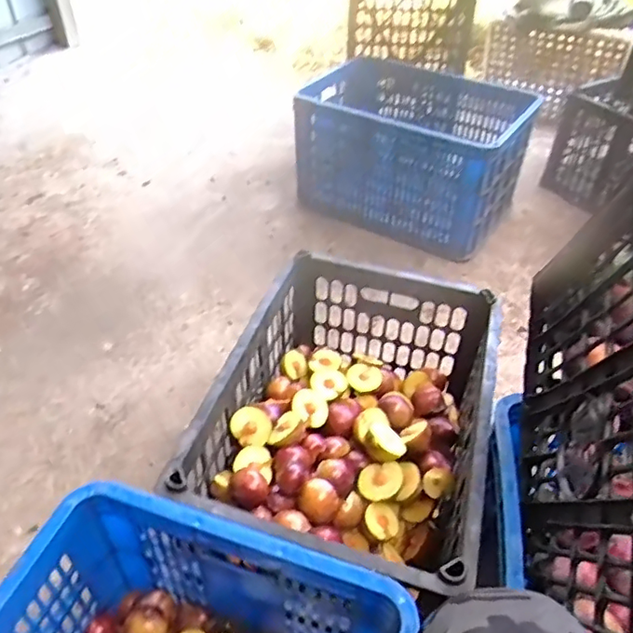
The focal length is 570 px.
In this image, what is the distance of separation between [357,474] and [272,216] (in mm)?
950

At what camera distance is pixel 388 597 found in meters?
0.524

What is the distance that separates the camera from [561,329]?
668mm

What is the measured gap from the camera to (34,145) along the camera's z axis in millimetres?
2155

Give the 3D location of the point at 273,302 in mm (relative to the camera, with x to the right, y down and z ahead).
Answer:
(-68, -23, 895)

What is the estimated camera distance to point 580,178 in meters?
1.680

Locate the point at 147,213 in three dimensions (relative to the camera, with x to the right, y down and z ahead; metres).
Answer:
(-0.478, -0.291, 1.622)

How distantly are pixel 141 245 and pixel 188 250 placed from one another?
0.133 meters

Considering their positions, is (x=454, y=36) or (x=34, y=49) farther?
(x=34, y=49)

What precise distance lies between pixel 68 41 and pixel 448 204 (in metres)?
2.029

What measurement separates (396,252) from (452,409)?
56.7 cm

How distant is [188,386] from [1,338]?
42.5cm

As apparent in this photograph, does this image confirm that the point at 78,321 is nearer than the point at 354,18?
Yes

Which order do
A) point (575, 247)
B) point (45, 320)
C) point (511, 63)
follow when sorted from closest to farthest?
point (575, 247) < point (45, 320) < point (511, 63)

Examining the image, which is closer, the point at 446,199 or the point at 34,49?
the point at 446,199

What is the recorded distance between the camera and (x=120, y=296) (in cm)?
134.7

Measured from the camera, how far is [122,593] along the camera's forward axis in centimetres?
72.6

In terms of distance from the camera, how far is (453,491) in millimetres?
788

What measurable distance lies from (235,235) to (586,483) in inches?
45.86

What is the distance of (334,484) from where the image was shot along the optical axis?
0.775 m

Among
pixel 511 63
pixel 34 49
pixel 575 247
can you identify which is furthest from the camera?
pixel 34 49

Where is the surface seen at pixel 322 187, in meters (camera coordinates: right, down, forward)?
(0.017, -0.353, 1.570)

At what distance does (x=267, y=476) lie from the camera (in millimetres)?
757
